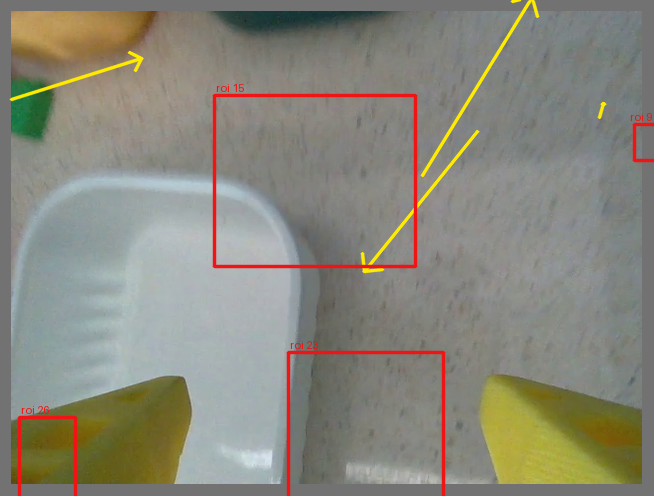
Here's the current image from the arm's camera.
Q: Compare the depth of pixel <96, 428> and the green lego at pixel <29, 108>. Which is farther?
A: the green lego at pixel <29, 108>
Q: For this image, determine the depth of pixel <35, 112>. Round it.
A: about 29cm
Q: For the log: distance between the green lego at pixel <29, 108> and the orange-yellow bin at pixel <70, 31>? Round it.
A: about 7cm
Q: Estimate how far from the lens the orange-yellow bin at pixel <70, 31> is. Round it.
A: about 25cm
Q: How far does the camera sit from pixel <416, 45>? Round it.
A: about 22cm
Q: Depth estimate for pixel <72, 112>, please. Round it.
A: about 29cm
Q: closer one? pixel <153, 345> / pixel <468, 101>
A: pixel <468, 101>
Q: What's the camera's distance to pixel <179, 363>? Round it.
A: about 25cm
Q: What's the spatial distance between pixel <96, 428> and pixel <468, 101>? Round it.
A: about 21cm
